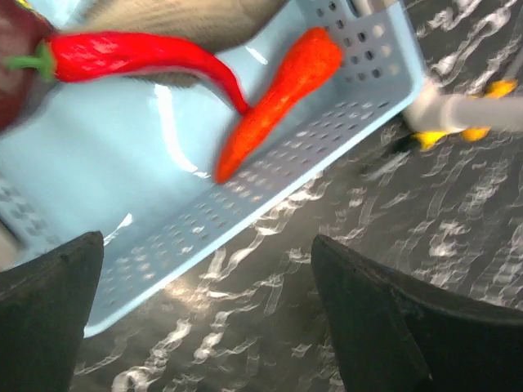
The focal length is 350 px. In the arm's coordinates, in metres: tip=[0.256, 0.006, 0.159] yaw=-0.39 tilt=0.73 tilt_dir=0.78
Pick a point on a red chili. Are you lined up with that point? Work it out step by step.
Red chili: at (141, 55)
Where the gripper would land if lowered vertically: (149, 186)
Error right in the picture ≈ -0.013 m
Error up in the picture ≈ 0.086 m
Picture right, in the arm's axes = (cos(yaw), sin(yaw)) = (cos(-0.39), sin(-0.39)) = (0.925, -0.380)
Picture up, in the arm's axes = (-sin(yaw), cos(yaw)) = (0.380, 0.925)
Move = error right × picture right + error up × picture up = -0.013 × (0.925, -0.380) + 0.086 × (0.380, 0.925) = (0.021, 0.084) m
New position = tip + move = (0.256, 0.006) + (0.021, 0.084) = (0.277, 0.090) m
Length of the move = √(0.021² + 0.084²) = 0.087 m
Lined up (within 0.02 m)? 0.087 ≥ 0.02, so no
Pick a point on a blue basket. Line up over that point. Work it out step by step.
Blue basket: at (141, 196)
Where the gripper would land if lowered vertically: (149, 186)
Error right in the picture ≈ -0.006 m
Error up in the picture ≈ -0.008 m
Picture right, in the arm's axes = (cos(yaw), sin(yaw)) = (cos(-0.39), sin(-0.39)) = (0.925, -0.380)
Picture up, in the arm's axes = (-sin(yaw), cos(yaw)) = (0.380, 0.925)
Move = error right × picture right + error up × picture up = -0.006 × (0.925, -0.380) + (-0.008) × (0.380, 0.925) = (-0.009, -0.005) m
New position = tip + move = (0.256, 0.006) + (-0.009, -0.005) = (0.247, 0.001) m
Length of the move = √((-0.009)² + (-0.005)²) = 0.010 m
Lined up already (within 0.02 m)? 0.010 < 0.02, so yes
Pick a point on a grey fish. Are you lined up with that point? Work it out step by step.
Grey fish: at (189, 16)
Where the gripper would land if lowered vertically: (149, 186)
Error right in the picture ≈ 0.024 m
Error up in the picture ≈ 0.117 m
Picture right, in the arm's axes = (cos(yaw), sin(yaw)) = (cos(-0.39), sin(-0.39)) = (0.925, -0.380)
Picture up, in the arm's axes = (-sin(yaw), cos(yaw)) = (0.380, 0.925)
Move = error right × picture right + error up × picture up = 0.024 × (0.925, -0.380) + 0.117 × (0.380, 0.925) = (0.067, 0.099) m
New position = tip + move = (0.256, 0.006) + (0.067, 0.099) = (0.323, 0.105) m
Length of the move = √(0.067² + 0.099²) = 0.120 m
Lined up (within 0.02 m)? 0.120 ≥ 0.02, so no
